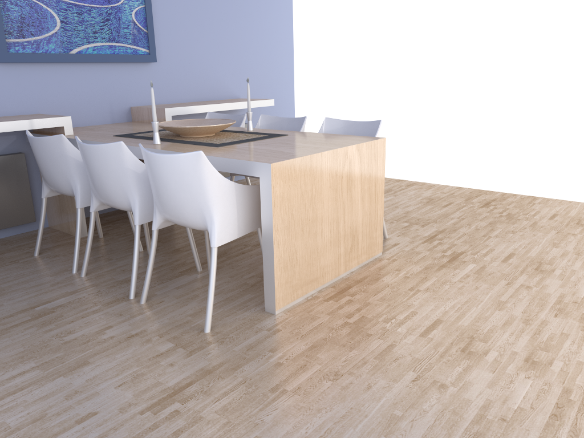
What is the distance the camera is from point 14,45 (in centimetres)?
340

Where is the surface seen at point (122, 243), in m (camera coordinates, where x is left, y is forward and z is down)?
(1.15, 3.44, 0.16)

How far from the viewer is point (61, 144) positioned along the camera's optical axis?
9.20 ft

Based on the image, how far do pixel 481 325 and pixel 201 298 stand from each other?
4.39 feet

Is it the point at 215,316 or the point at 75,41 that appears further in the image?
the point at 75,41

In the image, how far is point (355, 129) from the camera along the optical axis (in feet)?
11.0

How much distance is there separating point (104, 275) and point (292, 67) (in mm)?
3655

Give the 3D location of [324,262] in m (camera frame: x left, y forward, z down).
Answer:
(-0.17, 2.62, 0.23)

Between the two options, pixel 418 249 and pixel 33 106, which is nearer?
pixel 418 249

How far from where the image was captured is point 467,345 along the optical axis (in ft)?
6.82

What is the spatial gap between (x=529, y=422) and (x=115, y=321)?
175 cm

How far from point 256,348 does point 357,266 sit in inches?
39.3

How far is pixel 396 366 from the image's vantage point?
6.37 ft

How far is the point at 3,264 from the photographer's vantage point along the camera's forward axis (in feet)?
10.2

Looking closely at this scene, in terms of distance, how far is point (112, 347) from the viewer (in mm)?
2124

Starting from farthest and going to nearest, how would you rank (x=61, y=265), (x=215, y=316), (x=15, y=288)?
1. (x=61, y=265)
2. (x=15, y=288)
3. (x=215, y=316)

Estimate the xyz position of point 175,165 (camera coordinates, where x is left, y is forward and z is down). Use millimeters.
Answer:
(491, 2138, -225)

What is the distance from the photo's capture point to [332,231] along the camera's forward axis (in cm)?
264

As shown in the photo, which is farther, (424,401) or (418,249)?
(418,249)

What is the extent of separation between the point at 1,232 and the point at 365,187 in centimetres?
260

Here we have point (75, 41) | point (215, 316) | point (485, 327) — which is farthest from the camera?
point (75, 41)

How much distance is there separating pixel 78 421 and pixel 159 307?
2.77 ft

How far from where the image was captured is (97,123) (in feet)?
13.2
